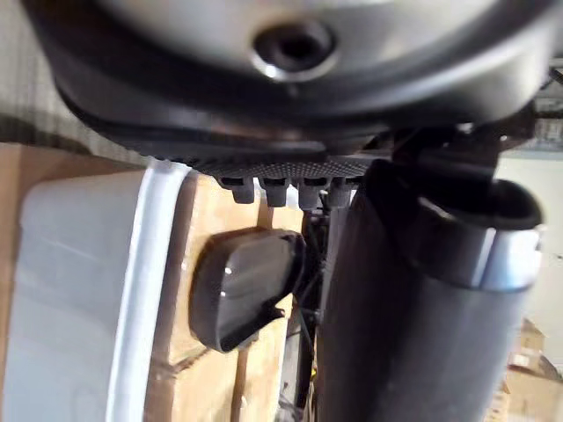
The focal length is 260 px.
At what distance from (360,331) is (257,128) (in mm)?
50

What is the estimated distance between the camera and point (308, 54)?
0.136 feet

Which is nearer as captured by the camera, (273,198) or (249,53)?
(249,53)

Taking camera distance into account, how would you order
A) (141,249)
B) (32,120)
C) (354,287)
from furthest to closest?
(32,120) → (141,249) → (354,287)

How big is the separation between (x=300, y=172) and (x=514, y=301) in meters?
0.062

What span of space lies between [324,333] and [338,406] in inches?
0.71

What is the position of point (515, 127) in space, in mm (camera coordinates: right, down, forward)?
(43, -19, 51)

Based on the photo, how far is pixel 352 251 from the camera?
6.3 centimetres

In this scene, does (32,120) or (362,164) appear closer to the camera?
(362,164)

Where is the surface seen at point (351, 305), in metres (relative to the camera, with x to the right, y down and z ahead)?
(0.014, 0.020, 0.064)

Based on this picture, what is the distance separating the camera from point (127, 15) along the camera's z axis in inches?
1.48

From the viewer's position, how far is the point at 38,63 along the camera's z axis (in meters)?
0.552

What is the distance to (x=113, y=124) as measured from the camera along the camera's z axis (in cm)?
5.4

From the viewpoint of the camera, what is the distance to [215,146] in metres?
0.059

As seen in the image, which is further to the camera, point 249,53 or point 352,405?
point 352,405

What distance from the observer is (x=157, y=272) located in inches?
10.15

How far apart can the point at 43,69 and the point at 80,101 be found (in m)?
0.794

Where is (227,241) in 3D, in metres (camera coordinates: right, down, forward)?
(-0.083, 0.021, 0.326)

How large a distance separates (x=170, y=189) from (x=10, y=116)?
1.865 feet

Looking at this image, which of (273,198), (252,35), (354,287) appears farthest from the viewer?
(273,198)

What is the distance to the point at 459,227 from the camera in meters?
0.045

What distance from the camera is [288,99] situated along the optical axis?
0.153ft

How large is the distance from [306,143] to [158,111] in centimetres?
3.0
